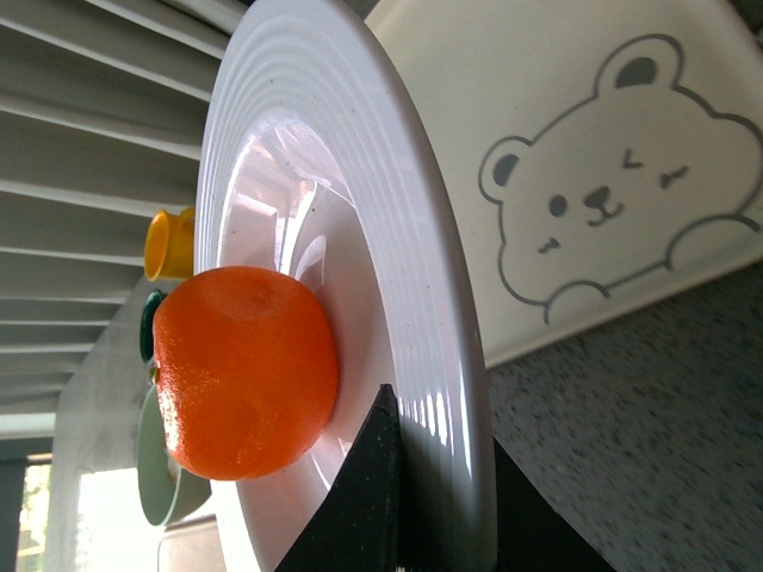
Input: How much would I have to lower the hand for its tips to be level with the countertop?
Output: 12.3 centimetres.
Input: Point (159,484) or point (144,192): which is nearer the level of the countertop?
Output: Point (159,484).
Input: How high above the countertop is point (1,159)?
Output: 20.0 centimetres.
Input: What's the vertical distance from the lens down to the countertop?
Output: 19.6 centimetres.
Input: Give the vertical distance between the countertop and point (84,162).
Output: 12.9 centimetres.
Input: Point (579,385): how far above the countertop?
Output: 0.0 centimetres.
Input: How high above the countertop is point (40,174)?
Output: 16.7 centimetres.
